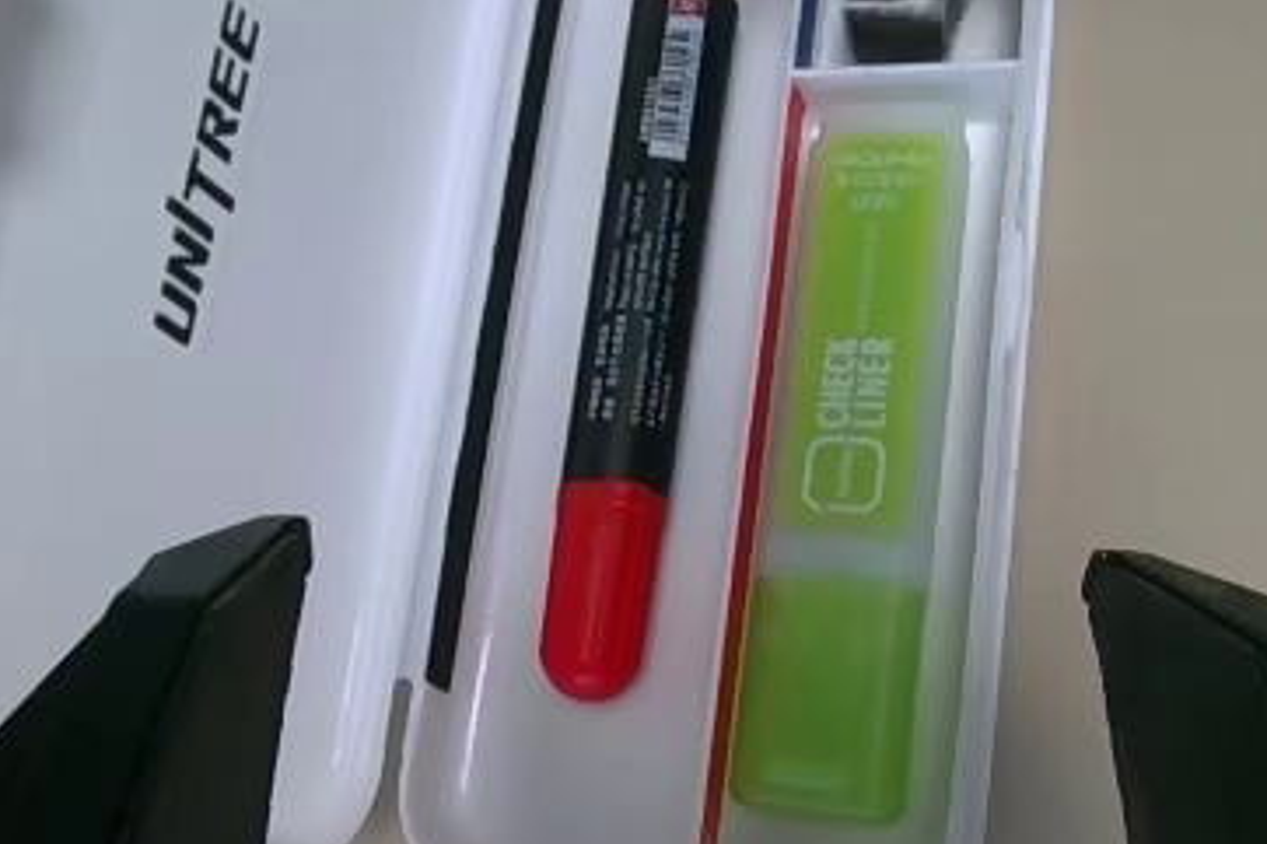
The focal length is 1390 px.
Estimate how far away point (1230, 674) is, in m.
0.094
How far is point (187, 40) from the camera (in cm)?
20.2
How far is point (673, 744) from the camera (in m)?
0.212
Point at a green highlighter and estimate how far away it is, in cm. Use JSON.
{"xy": [841, 562], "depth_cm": 20.1}
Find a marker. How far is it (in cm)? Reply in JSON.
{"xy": [642, 313], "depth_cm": 21.9}
